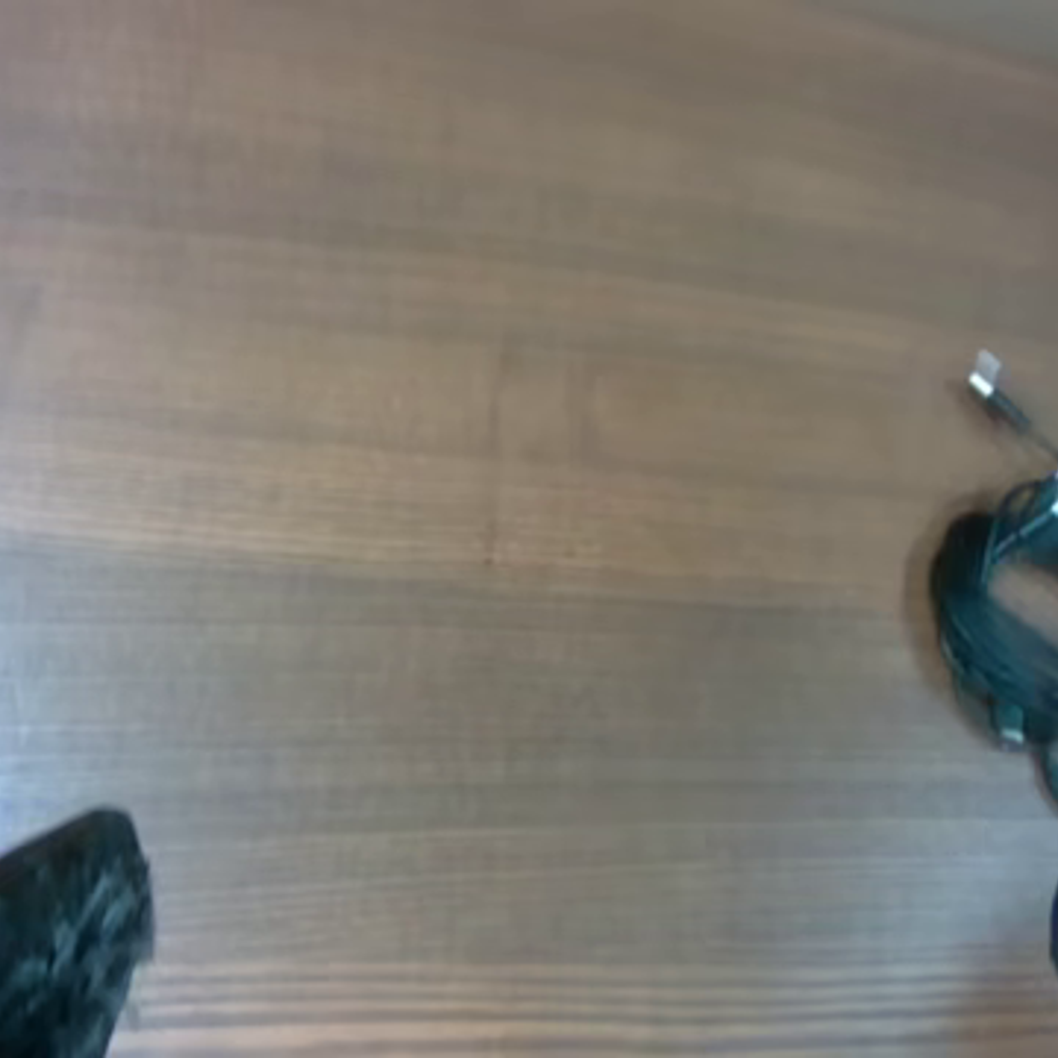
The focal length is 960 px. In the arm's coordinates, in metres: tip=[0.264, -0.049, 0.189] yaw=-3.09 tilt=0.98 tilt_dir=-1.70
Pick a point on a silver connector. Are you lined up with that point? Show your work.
Silver connector: at (985, 371)
Going straight down, the gripper lands at: (417, 987)
Gap right in the picture ≈ 0.238 m
Gap up in the picture ≈ 0.269 m
Picture right, in the arm's axes = (cos(yaw), sin(yaw)) = (cos(-3.09), sin(-3.09)) = (-0.999, -0.052)
Picture up, in the arm's axes = (-sin(yaw), cos(yaw)) = (0.052, -0.999)
Move = gap right × picture right + gap up × picture up = 0.238 × (-0.999, -0.052) + 0.269 × (0.052, -0.999) = (-0.224, -0.281) m
New position = tip + move = (0.264, -0.049) + (-0.224, -0.281) = (0.040, -0.330) m
Distance to move = √((-0.224)² + (-0.281)²) = 0.359 m
Lined up (within 0.02 m)? 0.359 ≥ 0.02, so no
